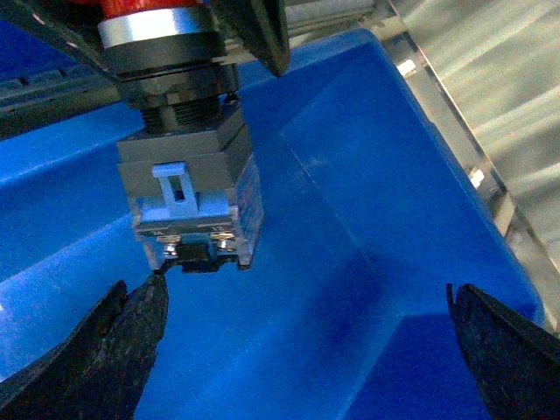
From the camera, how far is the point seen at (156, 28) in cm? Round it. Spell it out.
Eight centimetres.
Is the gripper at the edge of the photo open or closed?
It is open
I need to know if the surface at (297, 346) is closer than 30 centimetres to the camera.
No.
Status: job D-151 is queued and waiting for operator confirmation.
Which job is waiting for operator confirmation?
D-151
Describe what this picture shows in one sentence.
A close-up from a gripper's camera shows a grey block-like part with a dark and reddish rounded section above it, in front of a large blue surface, with dark gripper fingers at the lower corners.
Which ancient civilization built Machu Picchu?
The Inca
